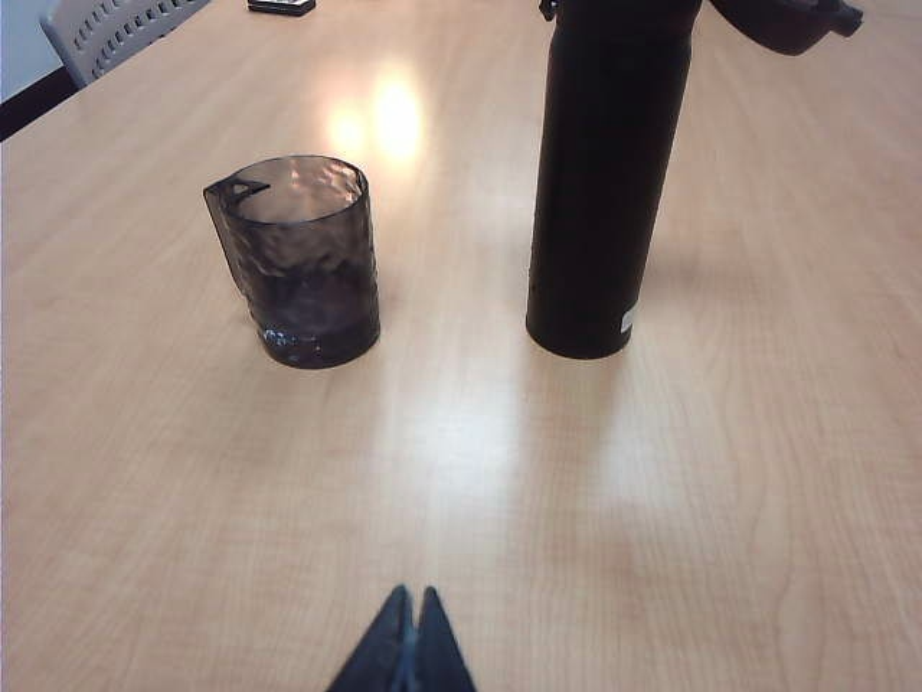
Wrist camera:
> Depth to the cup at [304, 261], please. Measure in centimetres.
Approx. 32.6 cm
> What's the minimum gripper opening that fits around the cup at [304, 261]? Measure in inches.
Approx. 3.1 in
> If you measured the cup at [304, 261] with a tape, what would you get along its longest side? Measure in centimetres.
Approx. 11.9 cm
